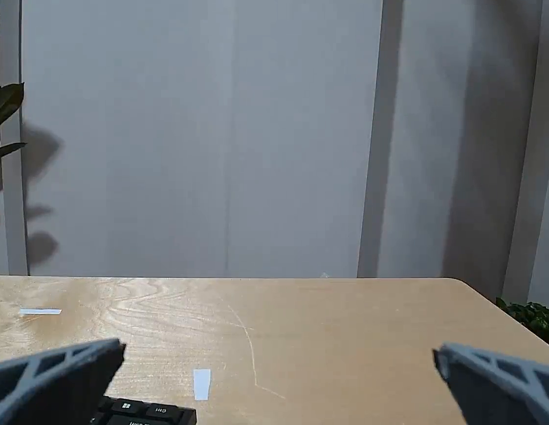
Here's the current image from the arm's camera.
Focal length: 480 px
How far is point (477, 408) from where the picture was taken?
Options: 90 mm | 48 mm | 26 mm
90 mm
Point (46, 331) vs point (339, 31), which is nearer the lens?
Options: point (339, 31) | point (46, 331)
point (46, 331)
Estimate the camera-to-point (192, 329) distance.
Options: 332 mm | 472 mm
472 mm
